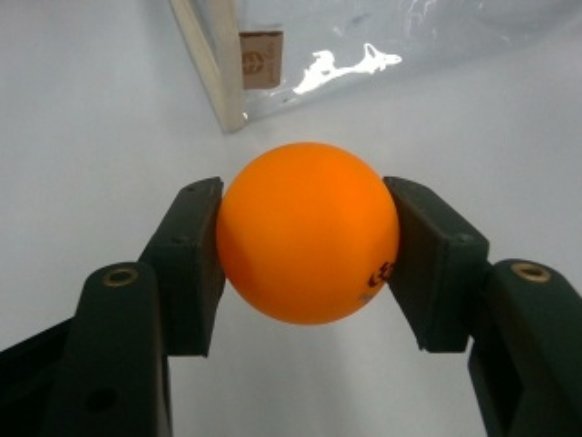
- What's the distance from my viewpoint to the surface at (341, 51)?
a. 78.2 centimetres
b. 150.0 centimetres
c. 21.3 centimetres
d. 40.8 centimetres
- c
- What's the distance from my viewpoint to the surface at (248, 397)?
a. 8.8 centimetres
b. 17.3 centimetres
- b
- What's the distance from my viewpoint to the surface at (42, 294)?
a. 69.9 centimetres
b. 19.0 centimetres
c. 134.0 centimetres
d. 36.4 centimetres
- b
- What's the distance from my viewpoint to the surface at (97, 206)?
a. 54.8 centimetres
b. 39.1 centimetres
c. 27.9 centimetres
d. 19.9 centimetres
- d
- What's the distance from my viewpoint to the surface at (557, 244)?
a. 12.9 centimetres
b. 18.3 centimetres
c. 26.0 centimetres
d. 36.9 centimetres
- b
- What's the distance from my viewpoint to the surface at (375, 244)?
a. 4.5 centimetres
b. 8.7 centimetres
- b
